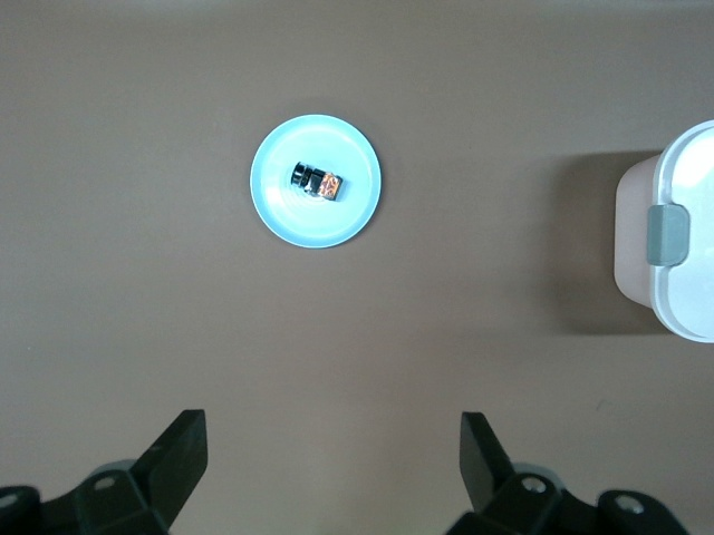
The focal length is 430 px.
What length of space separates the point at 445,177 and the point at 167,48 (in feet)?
1.449

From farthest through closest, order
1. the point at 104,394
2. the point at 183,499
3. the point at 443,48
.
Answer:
the point at 104,394 > the point at 443,48 > the point at 183,499

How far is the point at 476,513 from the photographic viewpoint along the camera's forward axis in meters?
0.089

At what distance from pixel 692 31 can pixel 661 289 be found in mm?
374

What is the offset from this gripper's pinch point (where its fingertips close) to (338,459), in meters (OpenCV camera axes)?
(-0.024, 0.230, 0.507)

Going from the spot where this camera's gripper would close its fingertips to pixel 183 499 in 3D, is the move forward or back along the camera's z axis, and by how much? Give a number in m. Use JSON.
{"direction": "back", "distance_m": 0.034}

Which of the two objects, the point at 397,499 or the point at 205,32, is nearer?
the point at 205,32

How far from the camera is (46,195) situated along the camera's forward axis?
654mm

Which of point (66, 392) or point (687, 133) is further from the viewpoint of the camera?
point (66, 392)

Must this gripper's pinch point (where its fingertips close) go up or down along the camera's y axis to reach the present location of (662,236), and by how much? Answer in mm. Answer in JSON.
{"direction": "up", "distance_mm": 100}

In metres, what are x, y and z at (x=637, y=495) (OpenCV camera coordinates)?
(0.063, 0.051, 0.098)

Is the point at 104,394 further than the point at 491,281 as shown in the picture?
Yes

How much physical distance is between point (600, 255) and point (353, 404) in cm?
42.2

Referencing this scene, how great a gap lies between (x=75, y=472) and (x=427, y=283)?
25.53 inches

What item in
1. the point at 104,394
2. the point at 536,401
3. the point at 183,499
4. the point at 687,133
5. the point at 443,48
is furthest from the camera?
the point at 104,394

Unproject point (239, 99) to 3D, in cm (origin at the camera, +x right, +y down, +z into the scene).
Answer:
(-17.5, -24.9, 62.1)

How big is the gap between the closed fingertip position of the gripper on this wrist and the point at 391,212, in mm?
487

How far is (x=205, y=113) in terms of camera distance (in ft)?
2.053

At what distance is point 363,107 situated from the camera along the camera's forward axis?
2.006 feet

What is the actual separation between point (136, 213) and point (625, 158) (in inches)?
28.01

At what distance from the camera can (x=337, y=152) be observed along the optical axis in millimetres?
613

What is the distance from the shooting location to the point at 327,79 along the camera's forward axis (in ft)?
2.001

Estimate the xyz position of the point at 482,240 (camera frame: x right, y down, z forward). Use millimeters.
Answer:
(175, -46, 621)

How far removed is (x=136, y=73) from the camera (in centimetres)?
62.6

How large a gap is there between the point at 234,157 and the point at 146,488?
0.579 meters

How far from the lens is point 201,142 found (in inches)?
24.83

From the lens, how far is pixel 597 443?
64.3 centimetres
